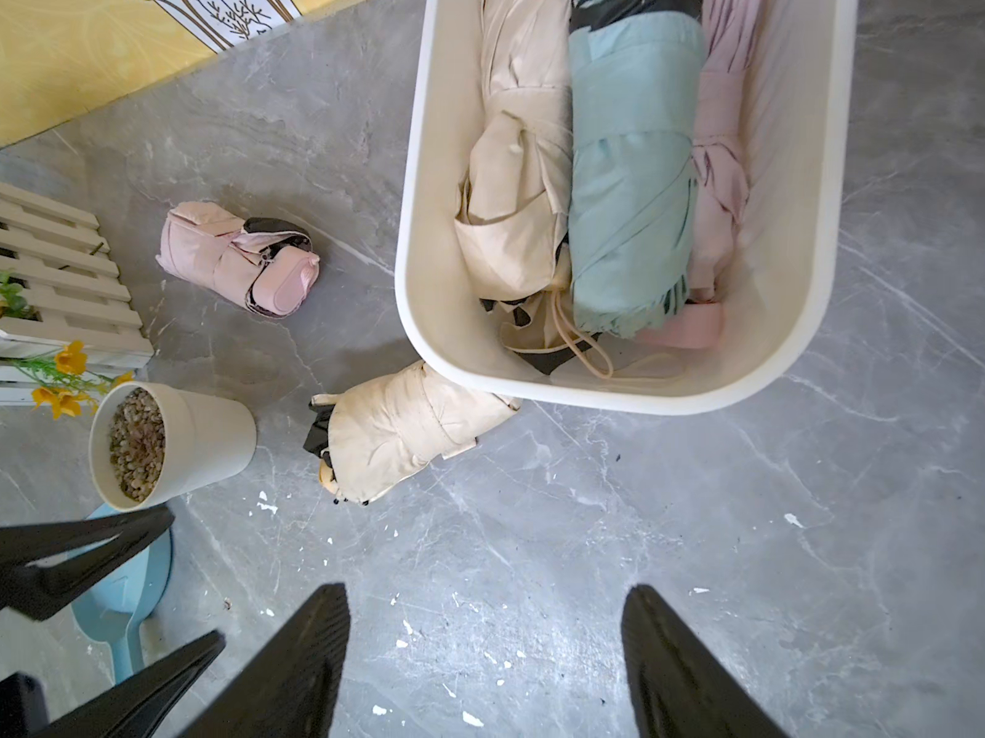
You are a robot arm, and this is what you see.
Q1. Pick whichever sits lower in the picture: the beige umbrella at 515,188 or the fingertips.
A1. the fingertips

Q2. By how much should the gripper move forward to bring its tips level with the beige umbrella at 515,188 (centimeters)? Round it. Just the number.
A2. 15

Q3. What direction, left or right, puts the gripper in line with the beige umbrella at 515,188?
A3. right

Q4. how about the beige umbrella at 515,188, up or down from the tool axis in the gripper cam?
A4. up

